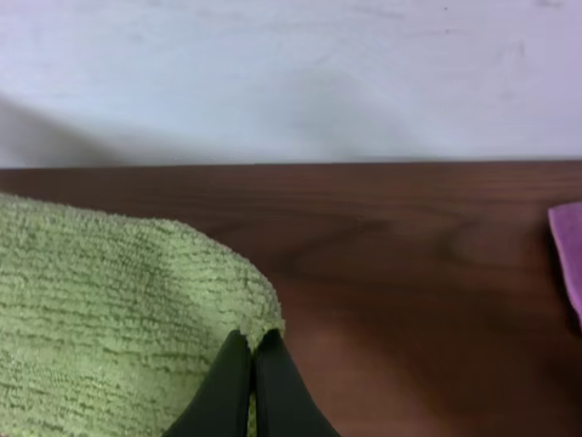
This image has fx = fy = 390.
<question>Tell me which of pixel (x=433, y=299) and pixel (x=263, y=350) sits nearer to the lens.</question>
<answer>pixel (x=263, y=350)</answer>
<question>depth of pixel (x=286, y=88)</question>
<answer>about 0.337 meters</answer>
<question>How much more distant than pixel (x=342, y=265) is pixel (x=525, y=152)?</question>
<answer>about 0.072 meters</answer>
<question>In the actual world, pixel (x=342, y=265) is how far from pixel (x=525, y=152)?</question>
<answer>about 0.221 meters</answer>
